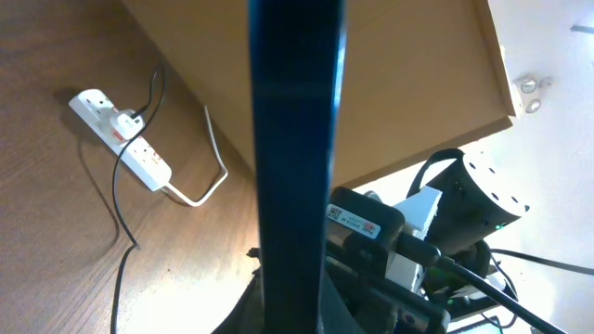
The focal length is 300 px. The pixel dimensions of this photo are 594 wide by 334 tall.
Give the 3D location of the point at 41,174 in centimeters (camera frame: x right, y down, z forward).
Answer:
(-34.9, 1.0, 40.6)

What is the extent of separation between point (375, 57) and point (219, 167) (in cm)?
51.8

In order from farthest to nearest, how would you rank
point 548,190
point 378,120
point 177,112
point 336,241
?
point 548,190
point 378,120
point 177,112
point 336,241

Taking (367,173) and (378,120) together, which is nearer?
(378,120)

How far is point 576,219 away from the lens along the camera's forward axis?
7.710ft

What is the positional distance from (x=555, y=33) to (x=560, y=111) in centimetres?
53.5

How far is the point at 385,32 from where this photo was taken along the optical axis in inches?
30.52

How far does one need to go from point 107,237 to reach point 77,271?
65 mm

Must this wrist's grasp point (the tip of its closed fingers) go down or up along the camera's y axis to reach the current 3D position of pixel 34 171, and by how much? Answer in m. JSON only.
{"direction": "up", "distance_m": 0.029}

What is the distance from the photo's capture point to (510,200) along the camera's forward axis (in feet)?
0.697

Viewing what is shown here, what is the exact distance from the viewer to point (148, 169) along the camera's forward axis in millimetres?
552

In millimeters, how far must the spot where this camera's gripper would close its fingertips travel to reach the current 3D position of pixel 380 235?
69

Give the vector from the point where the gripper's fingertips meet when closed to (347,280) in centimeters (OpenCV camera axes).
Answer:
(3.3, 3.8, 9.5)

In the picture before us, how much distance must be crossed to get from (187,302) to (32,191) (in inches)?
11.46

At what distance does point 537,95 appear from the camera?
6.696 ft

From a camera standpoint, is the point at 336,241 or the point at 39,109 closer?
the point at 336,241

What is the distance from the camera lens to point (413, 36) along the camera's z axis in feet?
2.540

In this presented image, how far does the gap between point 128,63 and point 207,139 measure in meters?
0.267

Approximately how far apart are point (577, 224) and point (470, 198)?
9.991ft

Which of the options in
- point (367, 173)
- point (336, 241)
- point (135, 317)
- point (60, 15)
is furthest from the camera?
point (367, 173)

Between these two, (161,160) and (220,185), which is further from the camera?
(220,185)

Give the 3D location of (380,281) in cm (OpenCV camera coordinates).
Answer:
(5.2, 7.1, 18.8)

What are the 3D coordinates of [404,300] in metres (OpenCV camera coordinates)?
(0.066, 0.082, 0.185)

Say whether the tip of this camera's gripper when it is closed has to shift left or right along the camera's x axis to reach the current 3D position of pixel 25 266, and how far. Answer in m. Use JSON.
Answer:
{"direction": "left", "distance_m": 0.312}

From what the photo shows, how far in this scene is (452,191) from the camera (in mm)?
218

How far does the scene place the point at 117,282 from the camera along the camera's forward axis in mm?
431

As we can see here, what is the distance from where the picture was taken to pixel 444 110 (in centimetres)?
85.6
